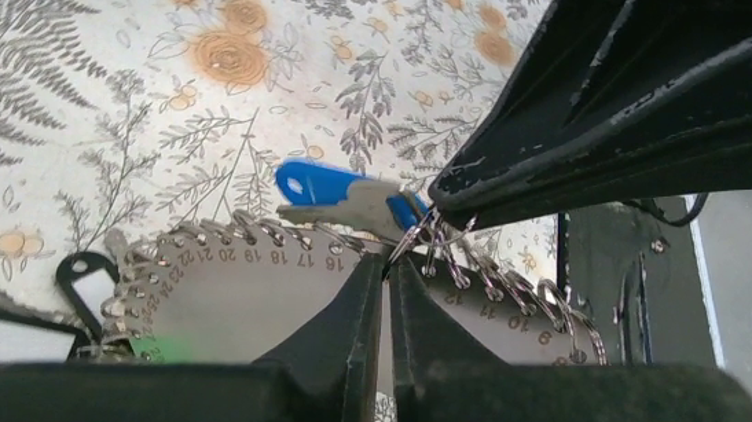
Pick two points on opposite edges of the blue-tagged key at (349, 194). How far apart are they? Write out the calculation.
Real size ≈ 1.5 cm
Edge pixels: (344, 224), (354, 173)
Size in the image = √((354 - 344)² + (224 - 173)²) = 52 px
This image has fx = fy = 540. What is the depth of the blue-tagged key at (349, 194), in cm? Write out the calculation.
Depth = focal length · real size / size in the image = 540 · 1.5 / 52 = 15.6 cm
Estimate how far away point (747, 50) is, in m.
0.093
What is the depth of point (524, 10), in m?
0.489
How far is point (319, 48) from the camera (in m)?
0.349
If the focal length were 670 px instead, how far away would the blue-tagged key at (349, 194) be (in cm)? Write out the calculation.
Depth = focal length · real size / size in the image = 670 · 1.5 / 52 = 19.3 cm
